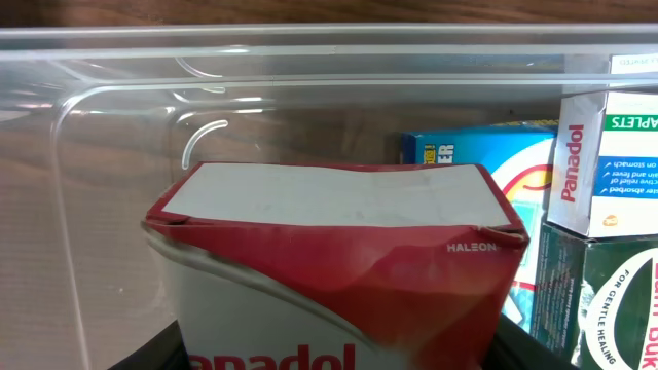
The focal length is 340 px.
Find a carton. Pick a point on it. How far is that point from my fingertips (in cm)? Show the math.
Where the fingertips would meet: at (328, 303), depth ≈ 9.5 cm
Carton: at (339, 266), depth ≈ 5.8 cm
Ahead = object depth - fingertip depth = 5.8 - 9.5 = -3.7 cm
Right of the fingertips ≈ 0.2 cm
Down from the fingertips ≈ -2.0 cm
Total distance = sqrt(ahead^2 + right^2 + down^2) = sqrt((-3.7)^2 + 0.2^2 + (-2.0)^2) = 4.2 cm
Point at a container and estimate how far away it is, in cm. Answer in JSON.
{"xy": [134, 102], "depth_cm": 15.5}
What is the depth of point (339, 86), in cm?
15.9
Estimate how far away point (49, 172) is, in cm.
15.9
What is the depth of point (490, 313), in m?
0.062
